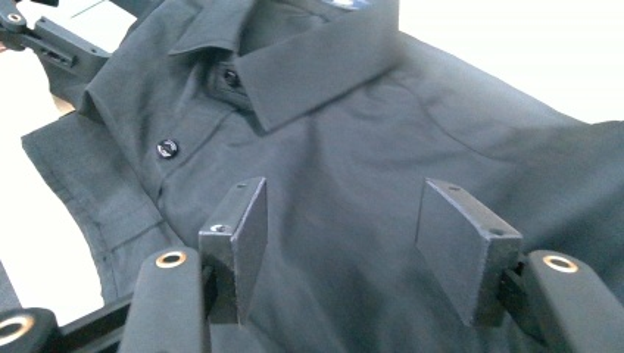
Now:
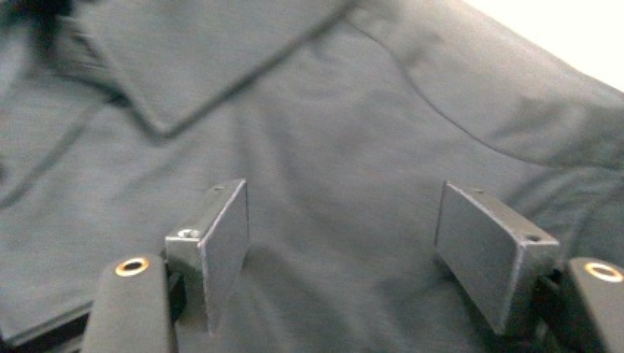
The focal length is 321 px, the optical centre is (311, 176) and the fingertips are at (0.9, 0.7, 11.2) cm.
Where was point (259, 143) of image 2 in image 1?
[320, 147]
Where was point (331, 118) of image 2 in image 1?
[370, 133]
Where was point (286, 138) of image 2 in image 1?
[338, 145]
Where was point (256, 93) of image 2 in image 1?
[325, 114]
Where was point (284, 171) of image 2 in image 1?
[330, 171]
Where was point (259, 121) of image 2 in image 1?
[323, 131]
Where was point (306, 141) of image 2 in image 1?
[351, 149]
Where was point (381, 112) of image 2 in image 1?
[406, 132]
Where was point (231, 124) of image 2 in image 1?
[306, 131]
